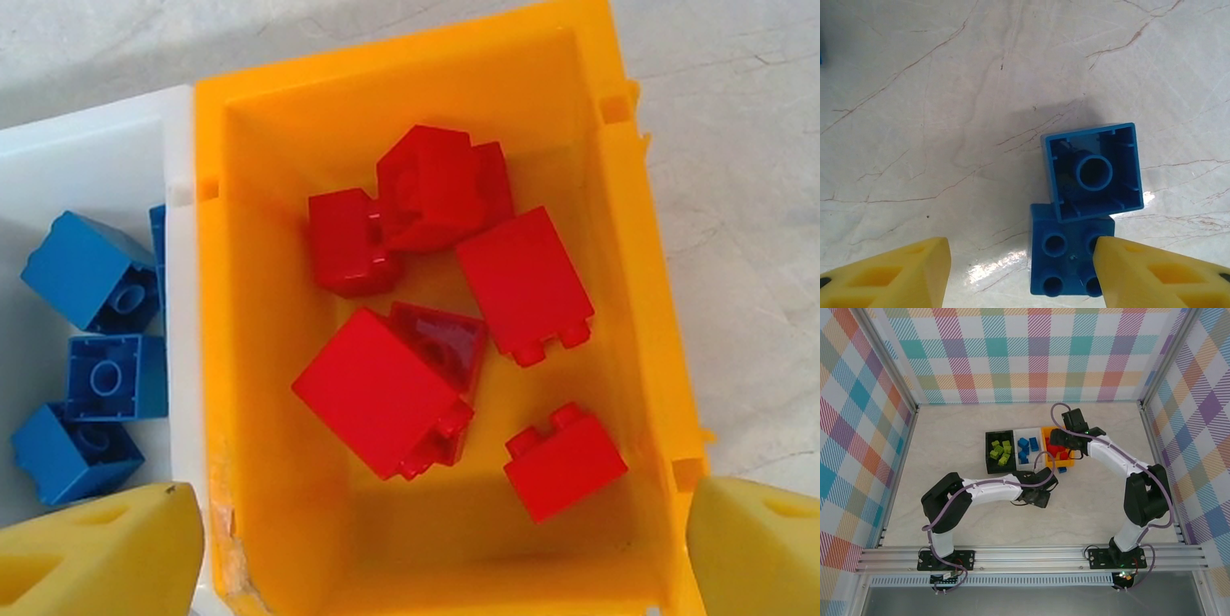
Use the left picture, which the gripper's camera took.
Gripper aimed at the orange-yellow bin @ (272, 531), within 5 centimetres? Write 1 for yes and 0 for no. 0
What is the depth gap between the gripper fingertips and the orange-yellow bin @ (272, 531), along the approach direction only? 2.3 inches
